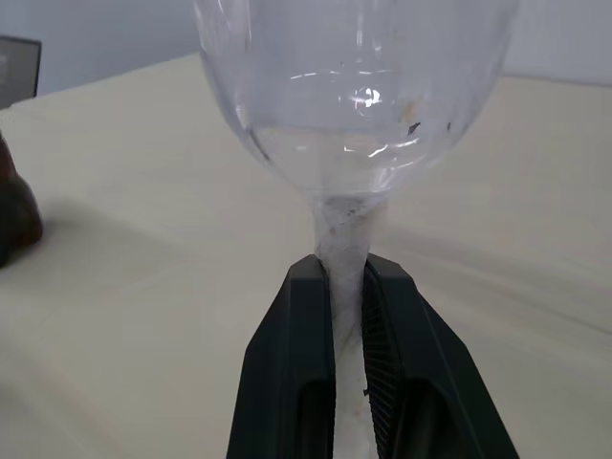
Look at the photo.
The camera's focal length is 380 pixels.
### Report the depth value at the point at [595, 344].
Roughly 181 mm

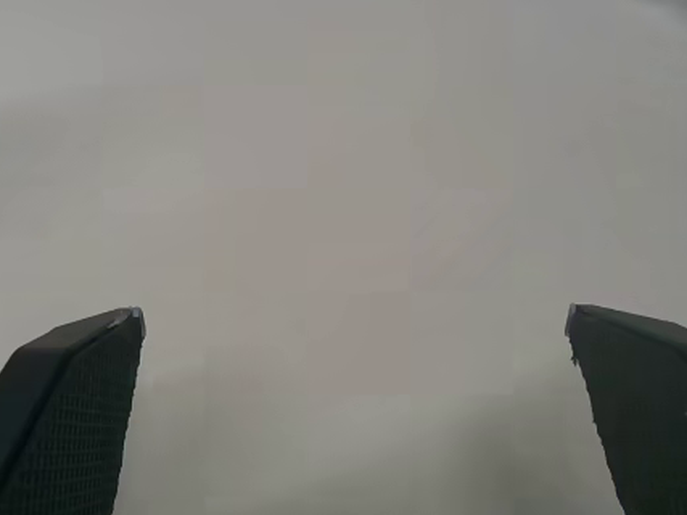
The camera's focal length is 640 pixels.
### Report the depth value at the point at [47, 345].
Roughly 75 mm

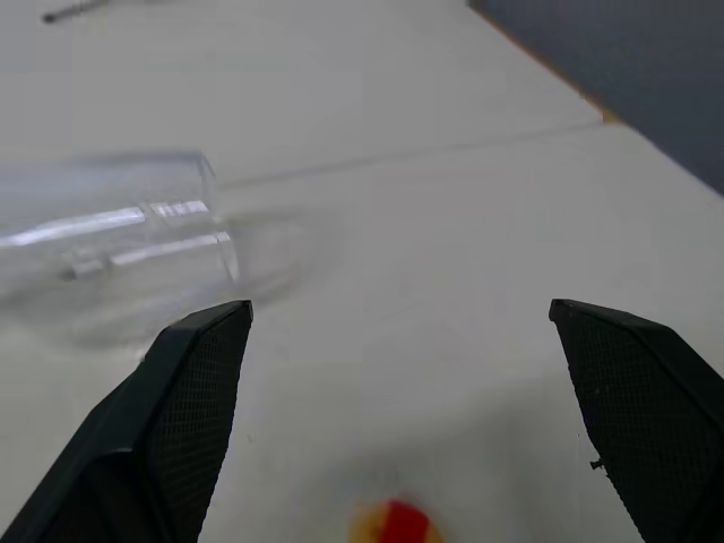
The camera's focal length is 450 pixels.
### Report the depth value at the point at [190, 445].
Roughly 68 mm

